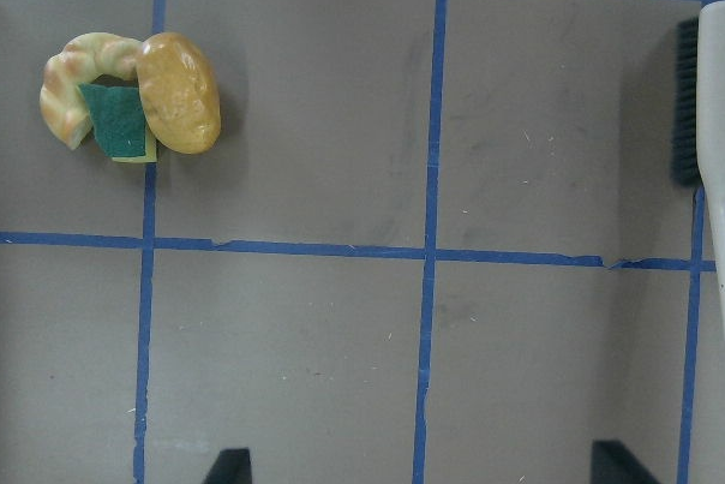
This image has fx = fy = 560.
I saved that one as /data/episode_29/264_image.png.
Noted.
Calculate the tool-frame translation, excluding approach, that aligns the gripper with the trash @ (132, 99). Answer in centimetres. Move 21.2 centimetres left and 15.3 centimetres up to align with the trash @ (132, 99).
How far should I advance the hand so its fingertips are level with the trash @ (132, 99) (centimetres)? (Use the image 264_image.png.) Around 30.6 centimetres to go.
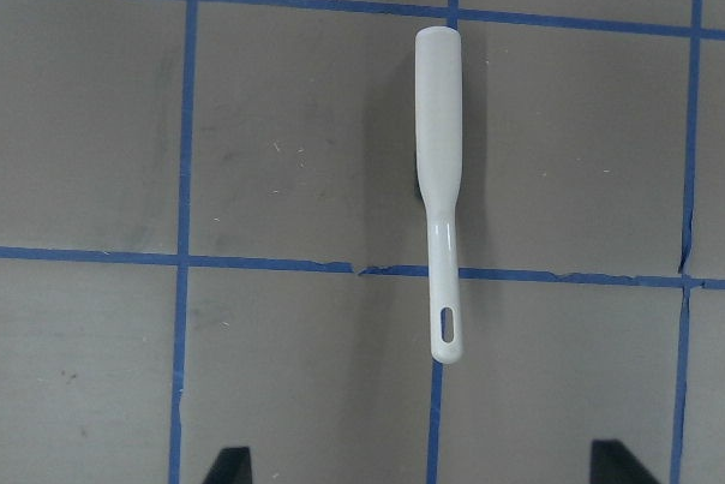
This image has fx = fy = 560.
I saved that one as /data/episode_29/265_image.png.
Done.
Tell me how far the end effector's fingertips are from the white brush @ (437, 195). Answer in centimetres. roughly 32.1 centimetres
